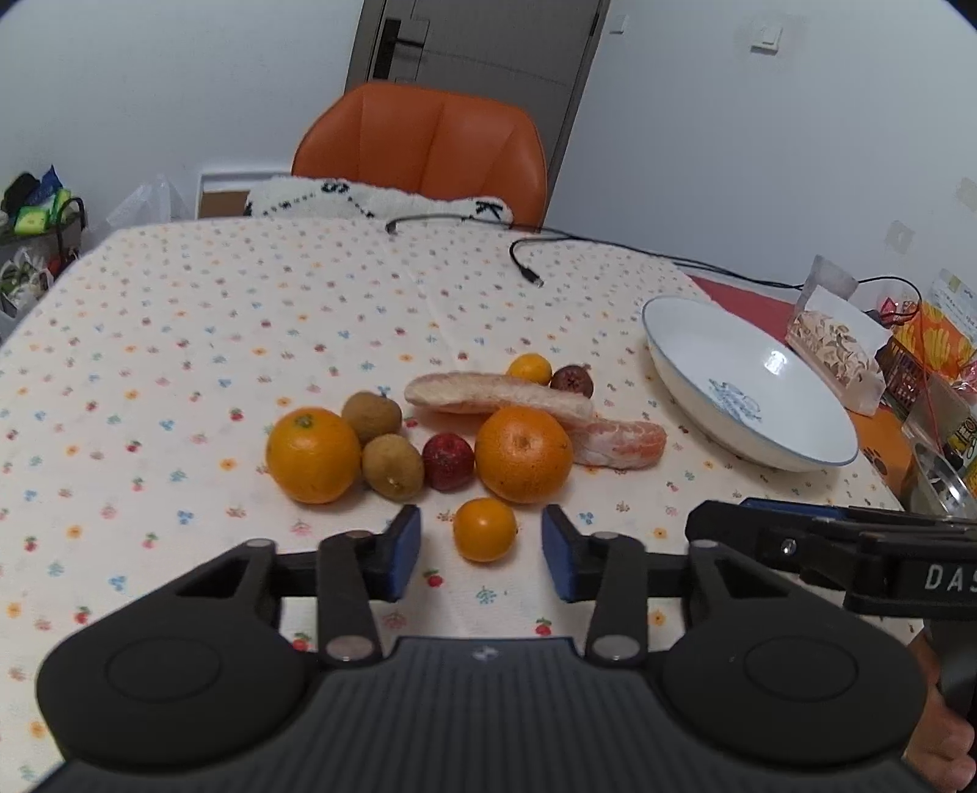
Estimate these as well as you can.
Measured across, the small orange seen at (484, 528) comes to 2.5 cm.
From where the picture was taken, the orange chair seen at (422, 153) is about 78.8 cm away.
